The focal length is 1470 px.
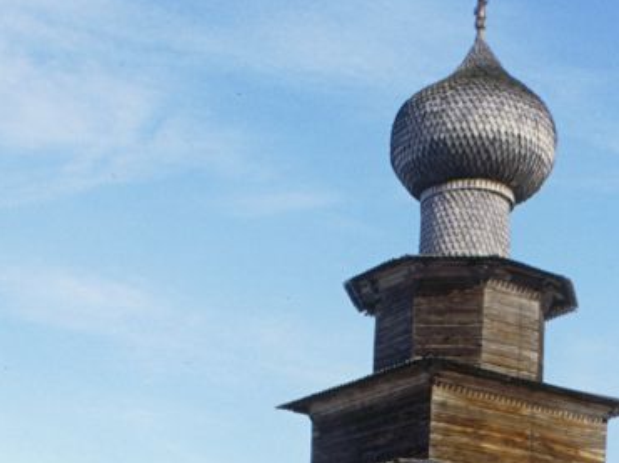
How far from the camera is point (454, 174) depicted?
3259cm

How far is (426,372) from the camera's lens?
2906 cm

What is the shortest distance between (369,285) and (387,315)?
994 mm

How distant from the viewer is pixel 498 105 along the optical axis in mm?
32523

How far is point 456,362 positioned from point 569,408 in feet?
10.2

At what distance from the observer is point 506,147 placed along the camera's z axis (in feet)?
106

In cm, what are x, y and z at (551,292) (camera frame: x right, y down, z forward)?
(523, 132, 3156)

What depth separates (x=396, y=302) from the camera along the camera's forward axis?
3150cm

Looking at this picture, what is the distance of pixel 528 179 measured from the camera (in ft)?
107

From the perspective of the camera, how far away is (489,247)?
32.0m

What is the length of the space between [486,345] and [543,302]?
2027 mm

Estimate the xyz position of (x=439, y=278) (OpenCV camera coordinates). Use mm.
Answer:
(2750, 1005, 31013)

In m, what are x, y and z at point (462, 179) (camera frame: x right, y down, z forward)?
(3.41, -1.17, 32.63)

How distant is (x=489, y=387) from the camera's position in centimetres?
2963

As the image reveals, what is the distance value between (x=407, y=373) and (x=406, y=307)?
212cm

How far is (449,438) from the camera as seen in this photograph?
28841 mm

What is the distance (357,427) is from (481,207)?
565 cm

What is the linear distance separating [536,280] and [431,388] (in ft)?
12.5
